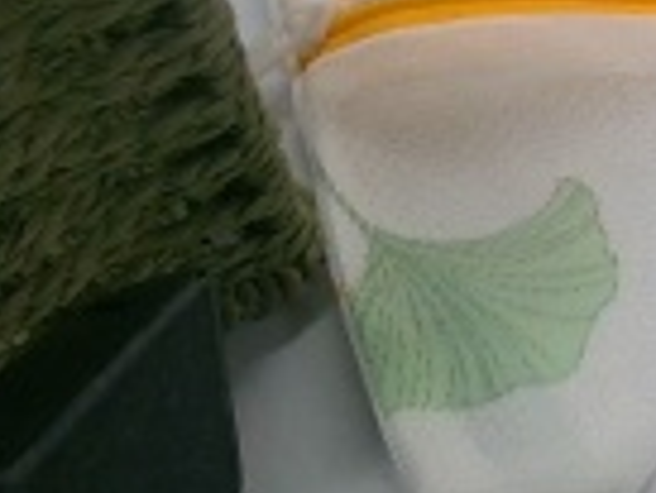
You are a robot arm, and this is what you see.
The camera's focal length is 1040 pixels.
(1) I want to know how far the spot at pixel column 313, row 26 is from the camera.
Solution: About 17.0 cm from the camera.
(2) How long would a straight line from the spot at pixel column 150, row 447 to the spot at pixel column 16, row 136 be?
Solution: It comes to 3.9 cm.
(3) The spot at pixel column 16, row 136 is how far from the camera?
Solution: Approximately 11.4 cm.
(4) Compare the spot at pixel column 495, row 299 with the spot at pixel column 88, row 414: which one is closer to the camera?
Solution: Should be the spot at pixel column 88, row 414.
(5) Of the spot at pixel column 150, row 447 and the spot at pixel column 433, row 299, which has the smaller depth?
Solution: I'd say the spot at pixel column 150, row 447.
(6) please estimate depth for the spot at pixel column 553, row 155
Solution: 15.7 cm or so.
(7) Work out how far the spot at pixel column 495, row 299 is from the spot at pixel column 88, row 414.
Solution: About 7.6 cm, straight-line.
